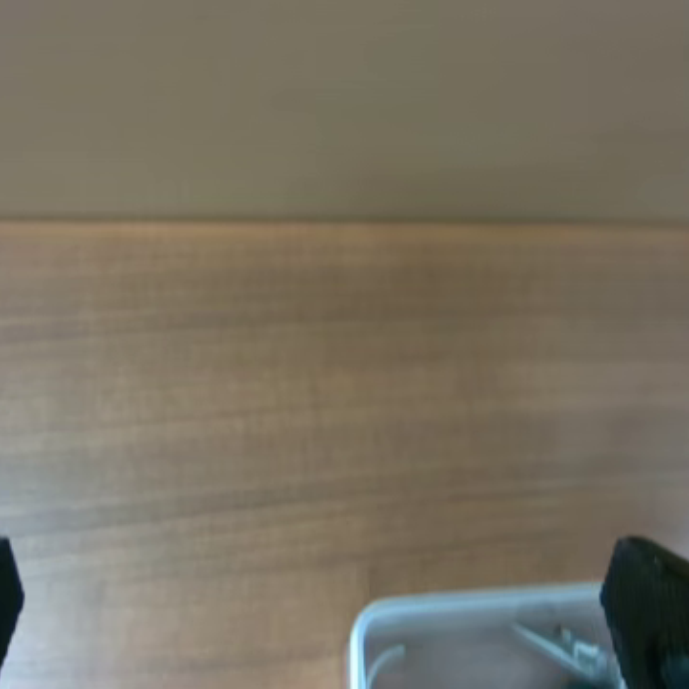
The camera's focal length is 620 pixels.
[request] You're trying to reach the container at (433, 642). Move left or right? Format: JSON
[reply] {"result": "right"}
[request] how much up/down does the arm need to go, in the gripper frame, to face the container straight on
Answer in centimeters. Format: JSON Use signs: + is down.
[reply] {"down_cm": 26.2}
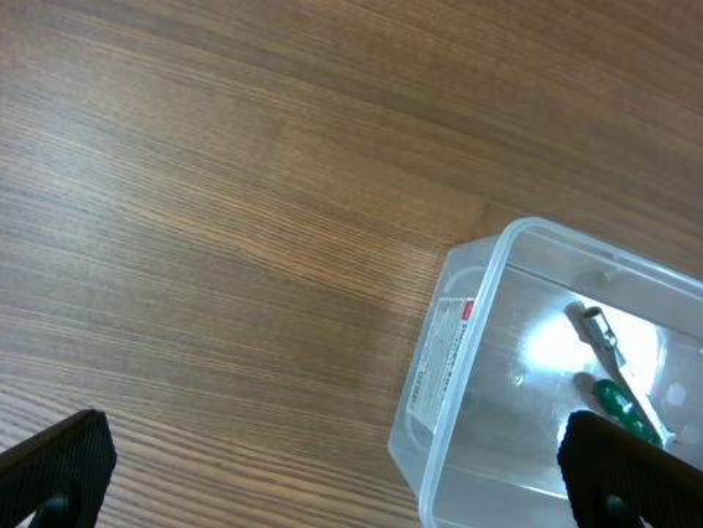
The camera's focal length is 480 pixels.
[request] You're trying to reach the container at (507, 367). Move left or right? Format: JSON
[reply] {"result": "right"}
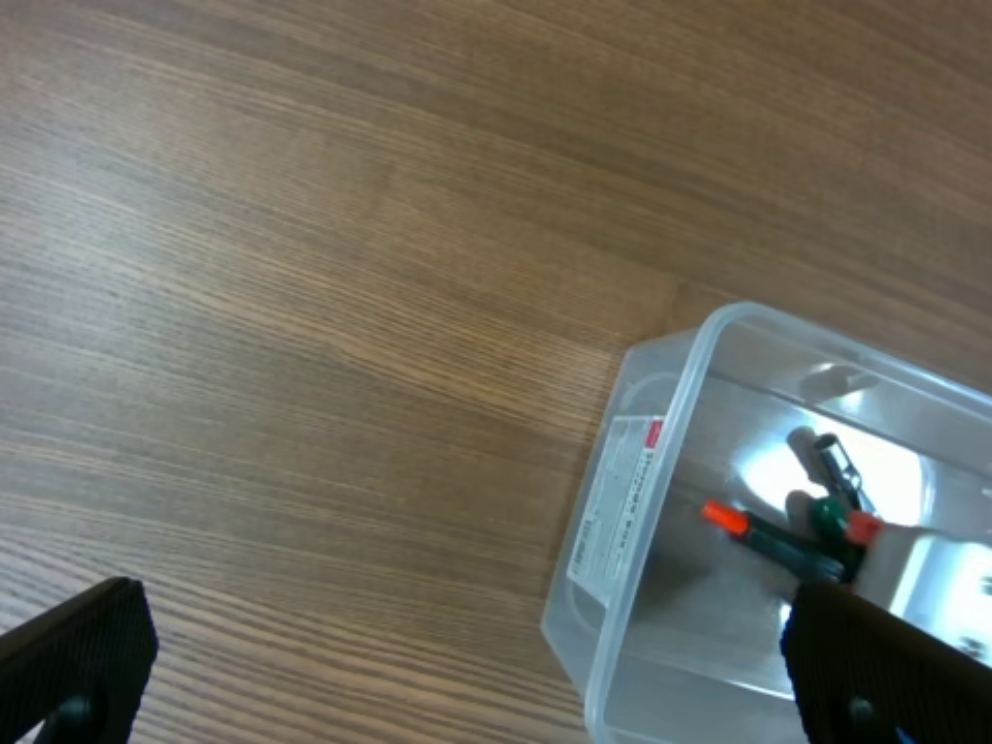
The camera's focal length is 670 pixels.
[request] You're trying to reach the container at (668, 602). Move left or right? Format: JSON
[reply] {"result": "right"}
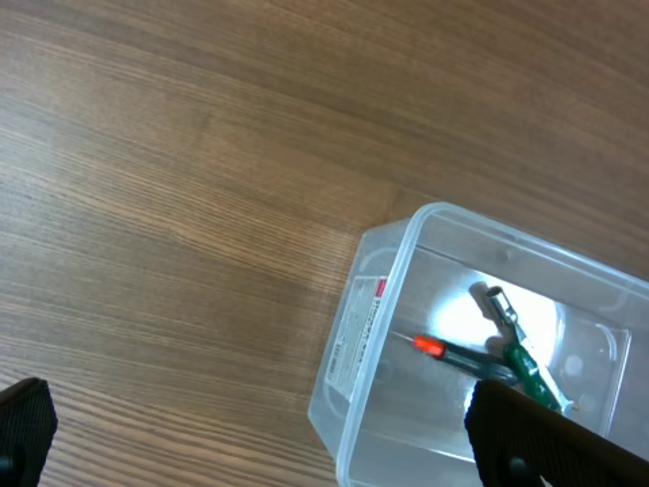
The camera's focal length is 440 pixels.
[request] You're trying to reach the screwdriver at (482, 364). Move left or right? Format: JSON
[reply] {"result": "right"}
